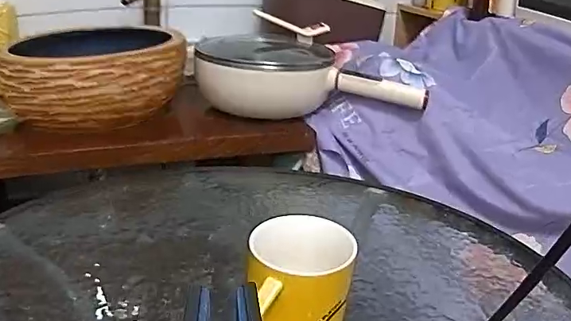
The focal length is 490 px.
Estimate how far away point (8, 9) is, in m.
1.010
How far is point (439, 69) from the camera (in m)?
1.059
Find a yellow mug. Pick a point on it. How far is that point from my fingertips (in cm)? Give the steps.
Where the fingertips would meet: at (224, 299), depth ≈ 13.1 cm
Yellow mug: at (301, 281), depth ≈ 33.4 cm
Ahead = object depth − fingertip depth = 33.4 − 13.1 = 20.3 cm
Right of the fingertips ≈ 5.3 cm
Down from the fingertips ≈ 4.2 cm
Total distance = √(ahead² + right² + down²) = √(20.3² + 5.3² + 4.2²) = 21.4 cm
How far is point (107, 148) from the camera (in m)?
0.796
